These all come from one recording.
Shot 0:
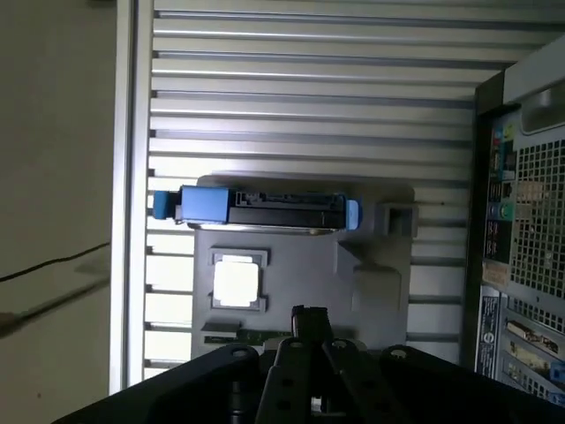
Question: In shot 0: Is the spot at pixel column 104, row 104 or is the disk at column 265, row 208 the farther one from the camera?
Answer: The spot at pixel column 104, row 104

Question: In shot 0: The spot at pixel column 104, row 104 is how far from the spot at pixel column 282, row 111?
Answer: 103.2 centimetres

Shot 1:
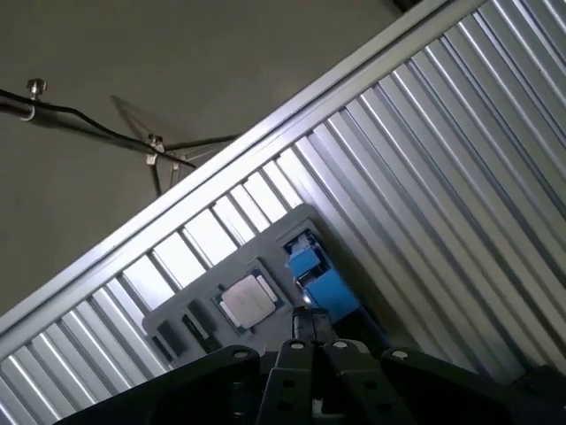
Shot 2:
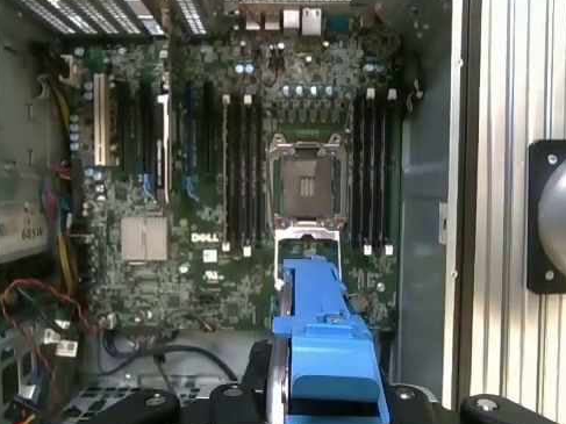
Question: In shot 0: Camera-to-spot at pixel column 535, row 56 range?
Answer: 25.1 centimetres

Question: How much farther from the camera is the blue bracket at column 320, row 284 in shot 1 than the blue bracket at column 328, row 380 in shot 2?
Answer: 9.3 centimetres

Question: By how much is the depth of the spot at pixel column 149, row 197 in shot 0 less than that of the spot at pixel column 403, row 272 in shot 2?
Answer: 8.8 centimetres

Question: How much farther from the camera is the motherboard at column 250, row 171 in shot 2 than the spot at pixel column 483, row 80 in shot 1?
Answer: 10.2 centimetres

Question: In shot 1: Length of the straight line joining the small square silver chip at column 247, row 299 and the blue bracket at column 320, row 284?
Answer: 15.6 centimetres

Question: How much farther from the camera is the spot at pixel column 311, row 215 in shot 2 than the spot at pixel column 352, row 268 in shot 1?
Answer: 10.0 centimetres

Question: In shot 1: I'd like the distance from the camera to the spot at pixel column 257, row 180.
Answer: 34.6 centimetres

